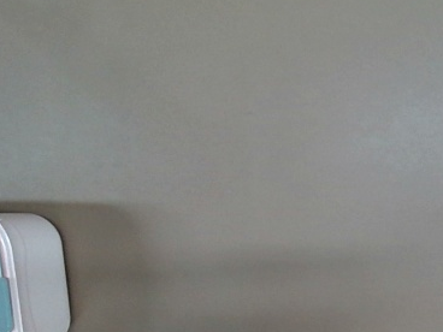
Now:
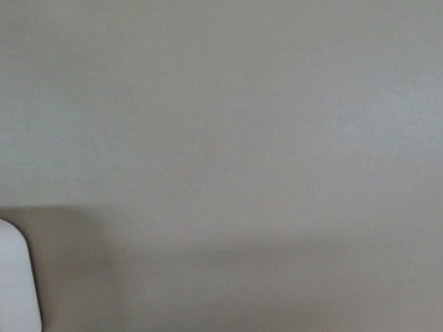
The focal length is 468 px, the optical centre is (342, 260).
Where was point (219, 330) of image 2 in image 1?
[237, 330]
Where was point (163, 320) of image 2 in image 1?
[184, 318]
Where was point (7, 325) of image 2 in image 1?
[39, 315]
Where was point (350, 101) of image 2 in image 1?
[373, 114]
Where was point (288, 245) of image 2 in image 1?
[307, 251]
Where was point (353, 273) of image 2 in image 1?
[369, 280]
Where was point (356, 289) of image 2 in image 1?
[372, 296]
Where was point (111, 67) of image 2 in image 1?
[148, 77]
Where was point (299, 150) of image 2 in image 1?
[321, 160]
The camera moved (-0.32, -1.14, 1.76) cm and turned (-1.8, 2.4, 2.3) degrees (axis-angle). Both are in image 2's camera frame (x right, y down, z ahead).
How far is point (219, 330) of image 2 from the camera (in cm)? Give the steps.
In image 1: (237, 330)
Lens distortion: small
With the camera's turn undone = (237, 330) rotated by (1.8, -2.4, -2.3) degrees = (219, 320)
Disparity in y = 320 - 330 = -10 px
Pixels from centre = 320 - 260 = 60 px
Depth = (focal length · move down - pixels from centre · move ahead) / disparity = (468 · (-1.14) - 60 · 1.76) / (-10) = (-533.52 - 105.6) / (-10) = -639.12 / (-10) = 63.9 cm
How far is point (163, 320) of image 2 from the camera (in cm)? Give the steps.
In image 1: (184, 318)
Lens distortion: small
With the camera's turn undone = (184, 318) rotated by (1.8, -2.4, -2.3) degrees = (165, 311)
Disparity in y = 311 - 320 = -9 px, too small to triangulate
Depth ≈ 65.2 cm
